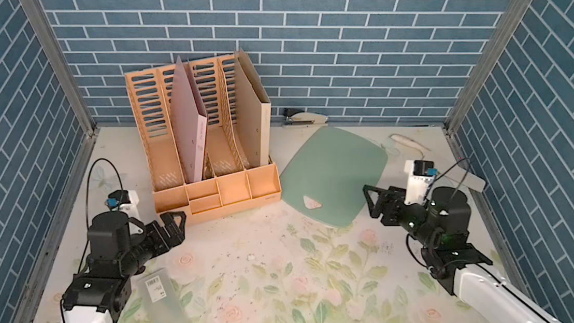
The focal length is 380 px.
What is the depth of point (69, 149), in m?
1.163
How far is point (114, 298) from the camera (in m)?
0.570
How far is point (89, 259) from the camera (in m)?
0.606
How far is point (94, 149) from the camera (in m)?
1.174
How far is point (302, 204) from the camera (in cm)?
104.7
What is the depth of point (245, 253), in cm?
95.2
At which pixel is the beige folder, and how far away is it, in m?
(253, 126), 0.974 m
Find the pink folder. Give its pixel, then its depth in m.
(190, 141), 0.922 m
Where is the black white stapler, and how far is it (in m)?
(310, 119), 1.237 m
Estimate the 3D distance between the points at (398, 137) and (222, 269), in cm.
68.5
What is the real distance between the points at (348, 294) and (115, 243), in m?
0.550
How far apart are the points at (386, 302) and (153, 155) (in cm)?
74.2
